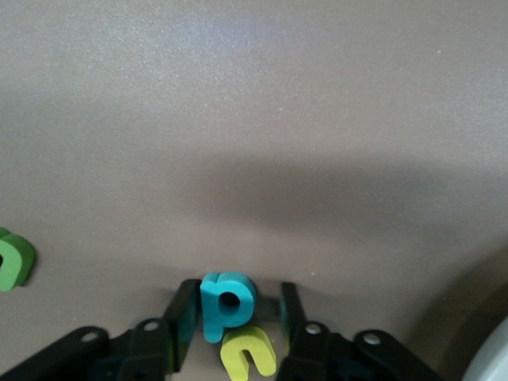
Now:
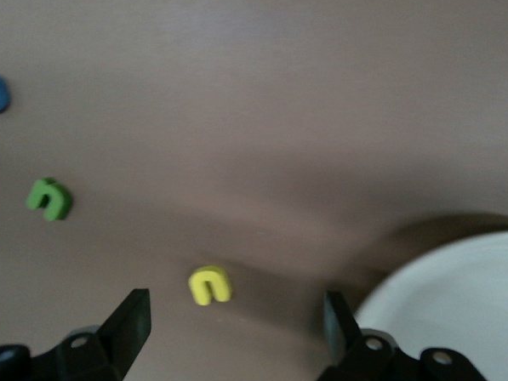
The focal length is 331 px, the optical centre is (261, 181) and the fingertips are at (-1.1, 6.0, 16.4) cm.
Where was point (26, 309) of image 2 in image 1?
out of view
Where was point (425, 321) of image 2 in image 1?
out of view
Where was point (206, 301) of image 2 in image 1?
[246, 379]
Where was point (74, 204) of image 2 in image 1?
[37, 263]
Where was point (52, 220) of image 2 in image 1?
[9, 289]
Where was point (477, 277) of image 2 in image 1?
out of view
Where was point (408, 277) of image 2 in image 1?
out of view
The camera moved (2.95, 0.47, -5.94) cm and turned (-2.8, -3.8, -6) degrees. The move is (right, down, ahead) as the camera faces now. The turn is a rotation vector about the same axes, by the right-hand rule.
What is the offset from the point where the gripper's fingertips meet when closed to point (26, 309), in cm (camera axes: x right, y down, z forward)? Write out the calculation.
In image 1: out of view, so can't triangulate
Estimated depth ≈ 25.1 cm
Right of the camera ≈ -18.1 cm
Down from the camera ≈ 9.9 cm
Offset = (right, down, depth) − fingertips = (-18.1, 9.9, 25.1) − (-1.1, 6.0, 16.4) = (-17.0, 3.9, 8.7) cm
Would the fingertips close on that exact spot? no
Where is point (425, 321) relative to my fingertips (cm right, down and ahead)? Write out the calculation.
In image 1: out of view, so can't triangulate
Estimated depth ≈ 20.3 cm
Right of the camera ≈ 10.2 cm
Down from the camera ≈ 8.7 cm
Offset = (right, down, depth) − fingertips = (10.2, 8.7, 20.3) − (-1.1, 6.0, 16.4) = (11.3, 2.7, 3.9) cm
Would the fingertips close on that exact spot? no
